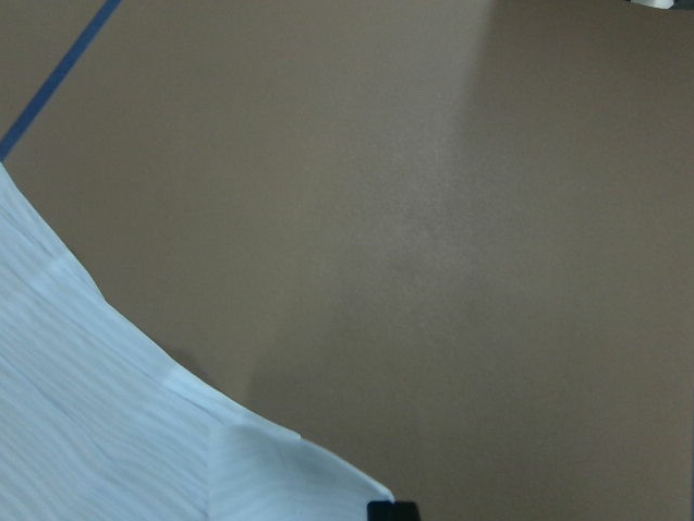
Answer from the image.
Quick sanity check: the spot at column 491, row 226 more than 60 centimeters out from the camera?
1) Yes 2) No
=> 2) No
